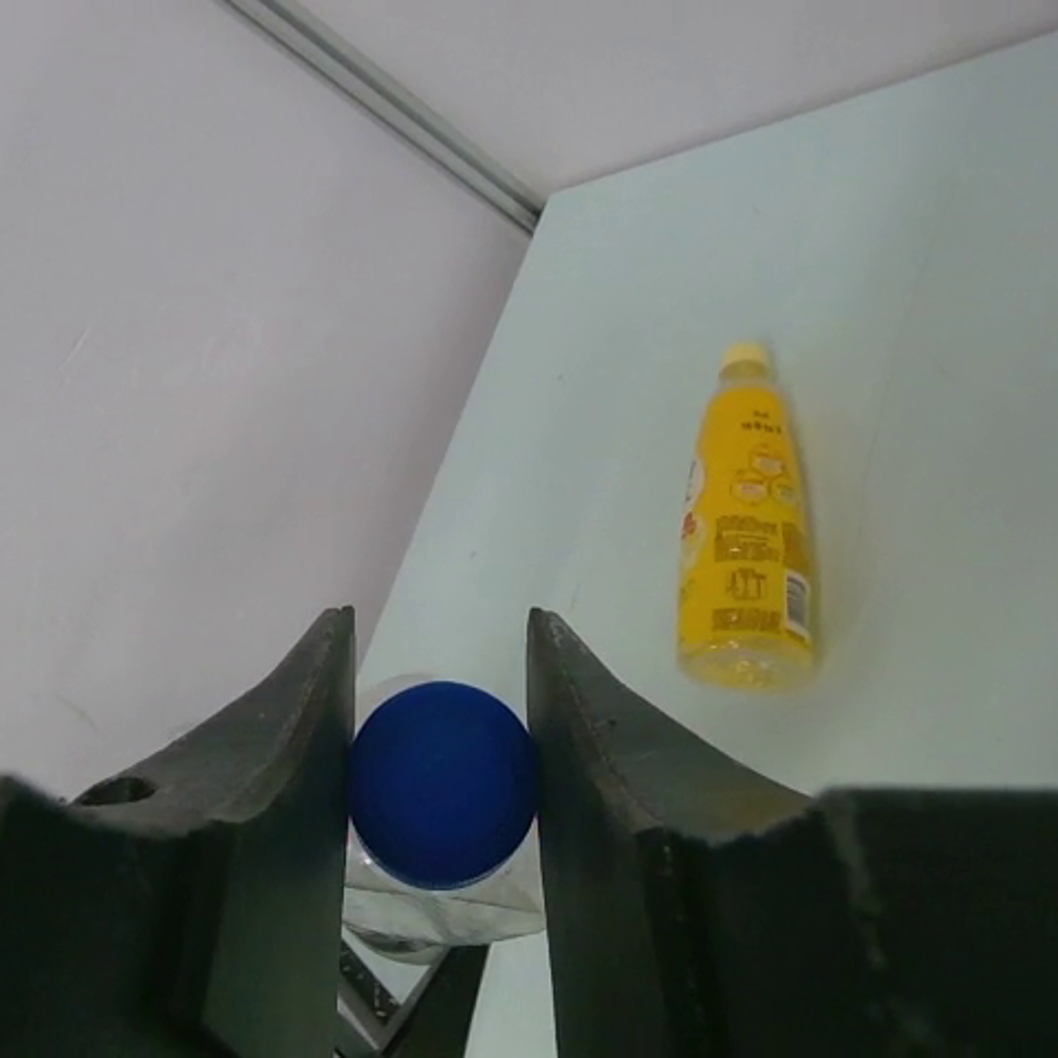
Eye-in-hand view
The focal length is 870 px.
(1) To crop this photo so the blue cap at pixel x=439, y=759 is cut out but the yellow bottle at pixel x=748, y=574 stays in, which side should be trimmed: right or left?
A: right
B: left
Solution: B
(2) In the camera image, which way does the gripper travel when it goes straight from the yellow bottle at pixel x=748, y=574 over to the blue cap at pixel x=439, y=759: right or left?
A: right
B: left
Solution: B
